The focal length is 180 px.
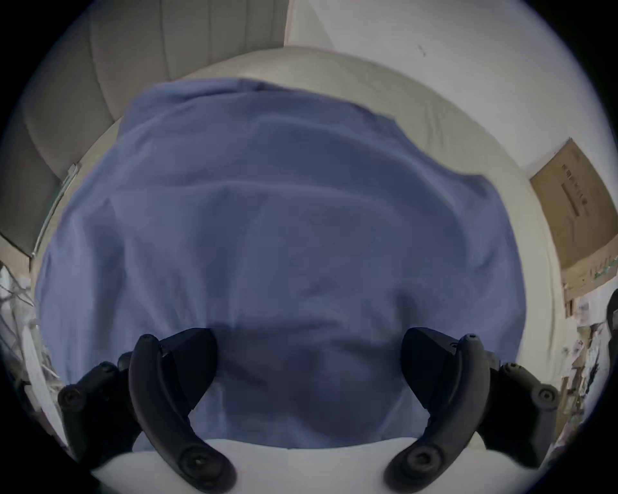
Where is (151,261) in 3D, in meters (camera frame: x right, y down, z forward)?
(-0.087, 0.008, 0.077)

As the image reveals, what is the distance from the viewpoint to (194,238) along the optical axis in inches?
3.39

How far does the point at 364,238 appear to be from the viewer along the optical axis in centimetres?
10.1

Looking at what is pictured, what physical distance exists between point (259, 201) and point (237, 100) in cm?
14.5

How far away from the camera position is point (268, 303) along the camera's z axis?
0.269 feet

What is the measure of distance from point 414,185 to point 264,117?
14.2 cm

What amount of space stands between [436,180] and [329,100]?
145 millimetres

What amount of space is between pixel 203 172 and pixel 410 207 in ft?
0.48

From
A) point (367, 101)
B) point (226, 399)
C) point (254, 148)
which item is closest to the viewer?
point (226, 399)

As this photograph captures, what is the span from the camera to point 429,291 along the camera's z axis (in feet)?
0.31

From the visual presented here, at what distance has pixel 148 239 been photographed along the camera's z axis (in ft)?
0.27

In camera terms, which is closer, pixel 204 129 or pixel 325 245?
pixel 325 245

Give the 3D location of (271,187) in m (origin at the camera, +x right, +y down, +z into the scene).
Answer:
(-0.023, -0.036, 0.105)

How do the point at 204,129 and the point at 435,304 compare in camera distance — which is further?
the point at 204,129

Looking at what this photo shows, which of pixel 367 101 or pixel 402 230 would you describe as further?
pixel 367 101

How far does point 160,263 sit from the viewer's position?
3.05 inches

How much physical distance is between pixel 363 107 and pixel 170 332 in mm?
268

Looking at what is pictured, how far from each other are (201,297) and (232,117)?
15.4 cm

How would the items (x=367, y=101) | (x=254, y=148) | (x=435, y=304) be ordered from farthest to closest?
(x=367, y=101) → (x=254, y=148) → (x=435, y=304)

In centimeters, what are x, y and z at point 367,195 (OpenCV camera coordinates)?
(3.9, -3.5, 11.4)

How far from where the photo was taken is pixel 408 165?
0.453 feet

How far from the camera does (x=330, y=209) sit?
0.344 feet

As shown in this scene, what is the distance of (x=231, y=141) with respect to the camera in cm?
11.7
